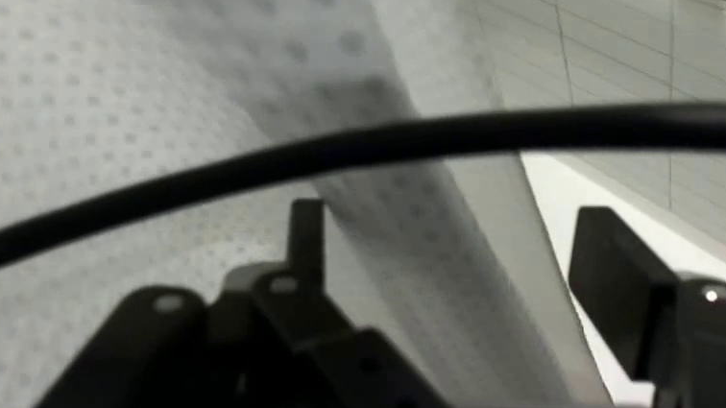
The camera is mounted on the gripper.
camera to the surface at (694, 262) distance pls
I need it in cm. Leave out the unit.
178.4
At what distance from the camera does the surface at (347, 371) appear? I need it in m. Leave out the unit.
0.093
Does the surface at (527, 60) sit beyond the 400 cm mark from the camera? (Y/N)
N
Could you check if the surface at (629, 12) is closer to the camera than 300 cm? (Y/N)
Y
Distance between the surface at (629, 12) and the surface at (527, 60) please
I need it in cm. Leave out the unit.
48.2
